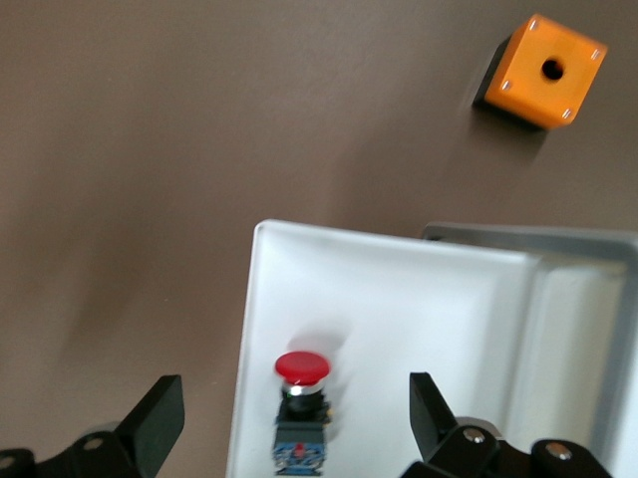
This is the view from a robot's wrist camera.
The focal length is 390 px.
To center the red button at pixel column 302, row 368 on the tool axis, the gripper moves 1 mm left and 34 mm down.
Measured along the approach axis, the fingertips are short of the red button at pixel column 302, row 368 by 85 mm.
